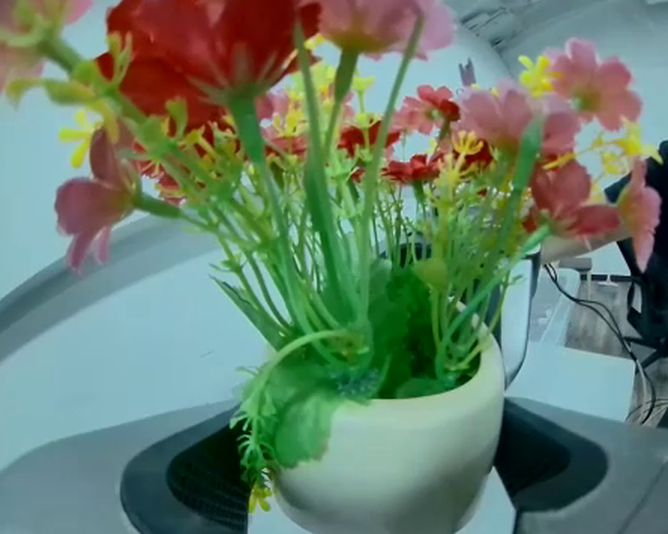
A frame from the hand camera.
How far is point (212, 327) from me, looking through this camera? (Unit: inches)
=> 33.8
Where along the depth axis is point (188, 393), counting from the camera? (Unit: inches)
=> 31.5
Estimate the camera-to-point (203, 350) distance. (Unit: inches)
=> 33.1
